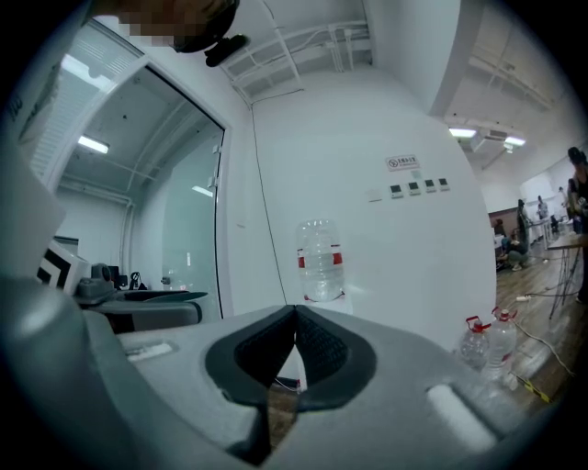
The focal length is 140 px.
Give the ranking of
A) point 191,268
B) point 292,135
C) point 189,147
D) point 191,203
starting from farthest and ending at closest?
point 189,147, point 292,135, point 191,203, point 191,268

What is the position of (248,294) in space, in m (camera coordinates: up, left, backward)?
(-0.476, 0.364, -1.015)

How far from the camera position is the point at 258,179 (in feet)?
3.88

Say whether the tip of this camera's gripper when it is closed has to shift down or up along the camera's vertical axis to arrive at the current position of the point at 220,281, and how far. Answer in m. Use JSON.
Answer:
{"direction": "down", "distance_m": 0.259}

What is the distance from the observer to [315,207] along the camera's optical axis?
981 millimetres

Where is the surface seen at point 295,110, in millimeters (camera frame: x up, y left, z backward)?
(1331, -10, -1190)

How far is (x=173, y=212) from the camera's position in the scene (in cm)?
114.1

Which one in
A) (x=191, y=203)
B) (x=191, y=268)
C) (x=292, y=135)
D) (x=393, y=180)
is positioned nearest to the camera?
(x=393, y=180)

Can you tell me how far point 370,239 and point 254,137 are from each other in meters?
1.53

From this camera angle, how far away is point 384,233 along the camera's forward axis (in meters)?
0.81

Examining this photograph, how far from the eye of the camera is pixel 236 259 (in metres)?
0.99

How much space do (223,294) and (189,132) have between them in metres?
2.17

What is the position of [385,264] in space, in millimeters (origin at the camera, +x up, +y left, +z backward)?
(-197, -585, -784)

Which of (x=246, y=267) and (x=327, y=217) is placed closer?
(x=327, y=217)

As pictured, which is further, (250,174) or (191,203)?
(250,174)

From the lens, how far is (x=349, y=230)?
888 mm

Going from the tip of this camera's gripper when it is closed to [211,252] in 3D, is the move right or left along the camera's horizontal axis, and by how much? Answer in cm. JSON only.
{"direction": "left", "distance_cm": 56.6}

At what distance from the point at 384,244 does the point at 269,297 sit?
35.54 inches

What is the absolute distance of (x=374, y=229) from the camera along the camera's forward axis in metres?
0.84

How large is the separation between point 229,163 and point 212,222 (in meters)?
0.56

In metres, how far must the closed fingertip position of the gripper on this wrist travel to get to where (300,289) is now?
0.89

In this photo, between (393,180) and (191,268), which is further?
(191,268)

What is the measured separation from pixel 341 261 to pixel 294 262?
1.189 feet

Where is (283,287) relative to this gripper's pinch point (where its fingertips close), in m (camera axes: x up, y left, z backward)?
(-0.340, 0.074, -0.866)

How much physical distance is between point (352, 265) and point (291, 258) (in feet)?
1.38

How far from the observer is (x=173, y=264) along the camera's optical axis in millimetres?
1038

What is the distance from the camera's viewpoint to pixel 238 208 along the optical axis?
3.608 ft
